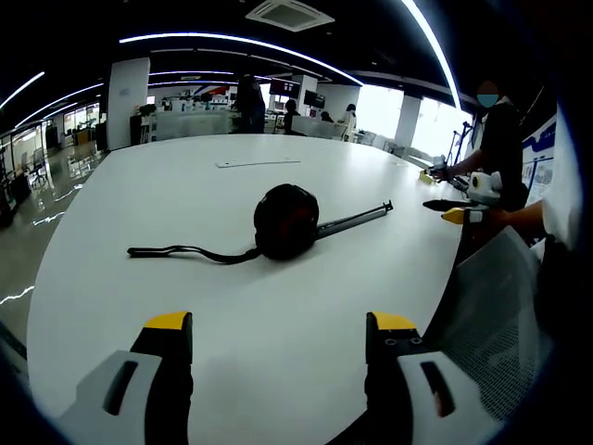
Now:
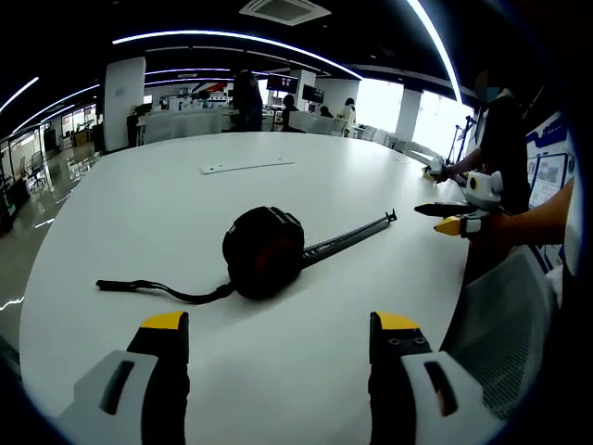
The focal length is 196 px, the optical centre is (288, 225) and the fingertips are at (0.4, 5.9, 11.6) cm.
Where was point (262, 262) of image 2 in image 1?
[286, 228]
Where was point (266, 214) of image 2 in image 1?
[291, 188]
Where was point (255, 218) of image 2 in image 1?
[282, 190]
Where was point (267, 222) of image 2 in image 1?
[293, 194]
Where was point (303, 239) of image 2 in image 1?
[318, 212]
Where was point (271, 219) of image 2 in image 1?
[296, 192]
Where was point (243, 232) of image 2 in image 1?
[272, 202]
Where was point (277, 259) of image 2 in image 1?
[298, 225]
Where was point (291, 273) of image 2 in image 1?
[307, 241]
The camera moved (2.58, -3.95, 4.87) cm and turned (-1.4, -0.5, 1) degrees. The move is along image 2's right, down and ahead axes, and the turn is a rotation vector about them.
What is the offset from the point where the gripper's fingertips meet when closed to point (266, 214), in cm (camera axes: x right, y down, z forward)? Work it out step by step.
Same point in image 1: (291, 188)
Lens distortion: small
With the camera's turn undone = (291, 188) rotated by (1.4, 0.5, -1) degrees = (292, 183)
Disparity in y = 183 - 214 = -31 px
Pixels from centre = 183 - 225 = -42 px
Depth = (focal length · move down - pixels from centre · move ahead) / disparity = (196 · (-3.95) - (-42) · 4.87) / (-31) = (-774.2 - (-204.54)) / (-31) = -569.66 / (-31) = 18.4 cm
Right of the camera = (x - centre x) · depth / focal length = (266 - 288) · 18.4 / 196 = -2.1 cm
Down from the camera = (y - centre y) · depth / focal length = (214 - 225) · 18.4 / 196 = -1.0 cm
Offset = (right, down, depth) - fingertips = (-2.1, -1.0, 18.4) - (0.4, 5.9, 11.6) = (-2.5, -6.9, 6.8) cm
Would the fingertips close on that exact spot? no
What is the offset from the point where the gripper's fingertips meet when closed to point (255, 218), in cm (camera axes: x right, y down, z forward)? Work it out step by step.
Same point in image 1: (282, 190)
Lens distortion: small
With the camera's turn undone = (282, 190) rotated by (1.4, 0.5, -1) degrees = (283, 185)
Disparity in y = 185 - 218 = -33 px
Pixels from centre = 185 - 225 = -40 px
Depth = (focal length · move down - pixels from centre · move ahead) / disparity = (196 · (-3.95) - (-40) · 4.87) / (-33) = (-774.2 - (-194.8)) / (-33) = -579.4 / (-33) = 17.6 cm
Right of the camera = (x - centre x) · depth / focal length = (255 - 288) · 17.6 / 196 = -3.0 cm
Down from the camera = (y - centre y) · depth / focal length = (218 - 225) · 17.6 / 196 = -0.6 cm
Offset = (right, down, depth) - fingertips = (-3.0, -0.6, 17.6) - (0.4, 5.9, 11.6) = (-3.4, -6.5, 6.0) cm
Would the fingertips close on that exact spot? no
